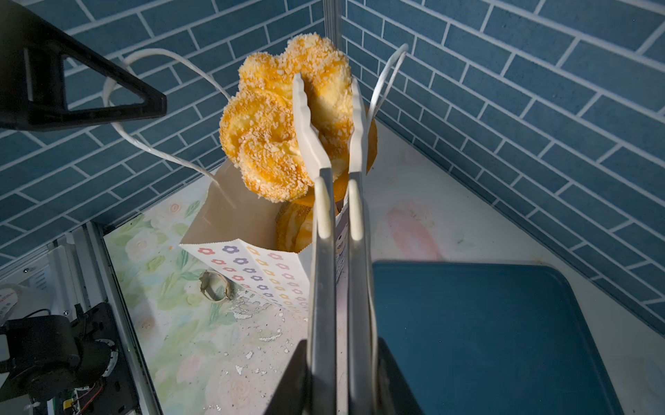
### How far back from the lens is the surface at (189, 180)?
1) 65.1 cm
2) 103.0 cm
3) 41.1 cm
1

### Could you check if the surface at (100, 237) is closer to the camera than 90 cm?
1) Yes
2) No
1

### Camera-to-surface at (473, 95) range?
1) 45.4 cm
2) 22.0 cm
1

